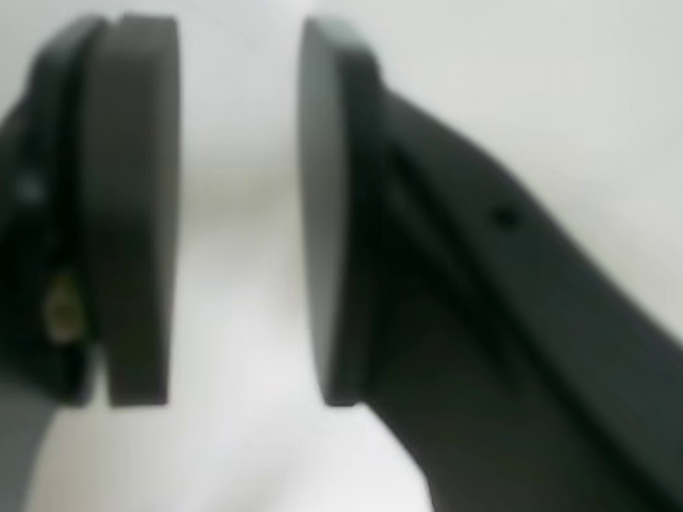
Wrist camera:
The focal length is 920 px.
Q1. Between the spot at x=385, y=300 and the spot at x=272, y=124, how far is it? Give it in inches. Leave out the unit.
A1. 4.4

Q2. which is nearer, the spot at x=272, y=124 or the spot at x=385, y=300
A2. spot at x=385, y=300

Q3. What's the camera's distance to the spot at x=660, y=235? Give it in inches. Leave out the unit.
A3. 7.2

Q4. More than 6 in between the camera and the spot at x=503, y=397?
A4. no

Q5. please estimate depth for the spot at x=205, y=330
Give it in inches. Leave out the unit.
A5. 8.0

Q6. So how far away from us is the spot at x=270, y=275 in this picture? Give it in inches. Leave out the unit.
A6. 7.9

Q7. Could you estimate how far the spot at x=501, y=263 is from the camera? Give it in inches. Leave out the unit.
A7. 3.1

